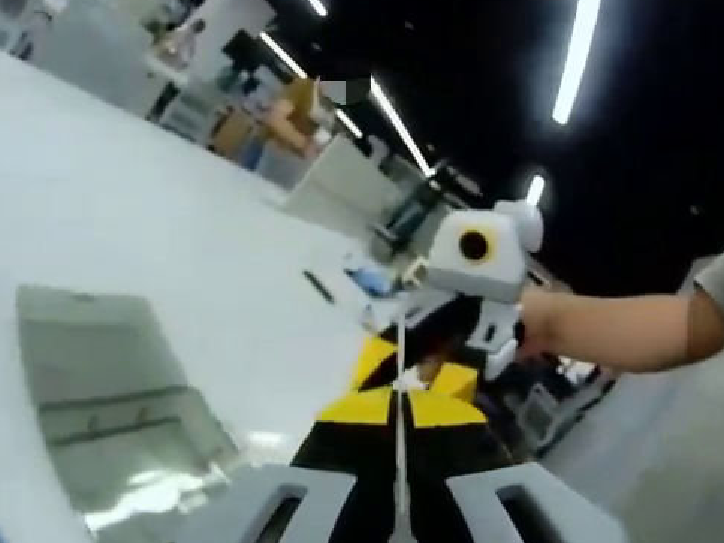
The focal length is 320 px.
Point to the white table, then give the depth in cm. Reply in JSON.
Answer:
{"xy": [127, 220], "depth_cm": 42.0}

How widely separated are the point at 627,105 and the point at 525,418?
284.3 cm

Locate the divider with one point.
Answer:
(401, 491)

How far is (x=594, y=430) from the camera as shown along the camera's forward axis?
5.770 ft

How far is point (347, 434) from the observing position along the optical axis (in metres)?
0.079

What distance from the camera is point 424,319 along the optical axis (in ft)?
0.718

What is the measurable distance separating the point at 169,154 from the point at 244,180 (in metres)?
0.417

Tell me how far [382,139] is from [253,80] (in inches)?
93.35

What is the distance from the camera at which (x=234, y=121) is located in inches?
143.08

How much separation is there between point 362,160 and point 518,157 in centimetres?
344.0

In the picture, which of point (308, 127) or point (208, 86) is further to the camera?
point (208, 86)

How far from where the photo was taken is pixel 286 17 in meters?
3.616

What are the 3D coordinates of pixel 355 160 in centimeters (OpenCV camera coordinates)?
(-3.5, -47.7, 132.0)

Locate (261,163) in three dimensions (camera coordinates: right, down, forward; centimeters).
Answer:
(-50.6, -51.9, 144.9)

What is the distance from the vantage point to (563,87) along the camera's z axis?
1.847m

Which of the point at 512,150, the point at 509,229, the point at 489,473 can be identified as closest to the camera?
the point at 489,473

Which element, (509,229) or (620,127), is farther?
(620,127)

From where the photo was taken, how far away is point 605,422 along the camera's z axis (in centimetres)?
169.8

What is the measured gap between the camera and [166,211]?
0.543 m

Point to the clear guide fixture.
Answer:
(112,400)
